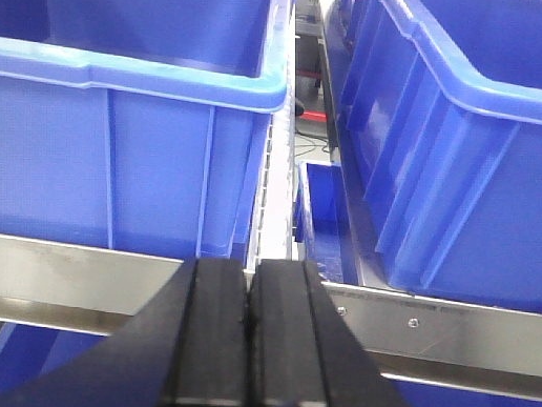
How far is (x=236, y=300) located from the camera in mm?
104

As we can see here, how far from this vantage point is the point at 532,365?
0.422 meters

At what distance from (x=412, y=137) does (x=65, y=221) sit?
260mm

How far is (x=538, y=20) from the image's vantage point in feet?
2.068

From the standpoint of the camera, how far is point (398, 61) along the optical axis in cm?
44.8

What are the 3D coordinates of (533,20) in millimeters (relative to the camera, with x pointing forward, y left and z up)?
(631, -309, 217)

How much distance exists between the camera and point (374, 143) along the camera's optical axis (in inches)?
19.51

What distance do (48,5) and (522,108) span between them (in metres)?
0.634

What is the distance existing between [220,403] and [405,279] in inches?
13.10

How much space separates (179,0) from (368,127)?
1.076ft

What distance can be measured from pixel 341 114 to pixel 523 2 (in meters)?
0.242

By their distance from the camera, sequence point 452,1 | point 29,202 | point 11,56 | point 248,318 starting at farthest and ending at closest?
point 452,1
point 29,202
point 11,56
point 248,318

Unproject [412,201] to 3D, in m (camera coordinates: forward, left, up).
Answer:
(0.377, -0.100, 0.002)

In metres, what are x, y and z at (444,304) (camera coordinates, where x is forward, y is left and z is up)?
(0.397, -0.128, -0.074)

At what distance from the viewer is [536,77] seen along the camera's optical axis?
654mm

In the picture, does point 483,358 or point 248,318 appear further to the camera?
point 483,358

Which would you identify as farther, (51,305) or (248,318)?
(51,305)

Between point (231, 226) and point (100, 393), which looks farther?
point (231, 226)

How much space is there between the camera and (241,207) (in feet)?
1.214

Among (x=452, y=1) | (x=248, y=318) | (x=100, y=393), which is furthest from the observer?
(x=452, y=1)

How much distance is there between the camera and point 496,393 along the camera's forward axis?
1.453 feet

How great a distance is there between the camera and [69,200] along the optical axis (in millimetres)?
359

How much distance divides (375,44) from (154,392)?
0.537 metres
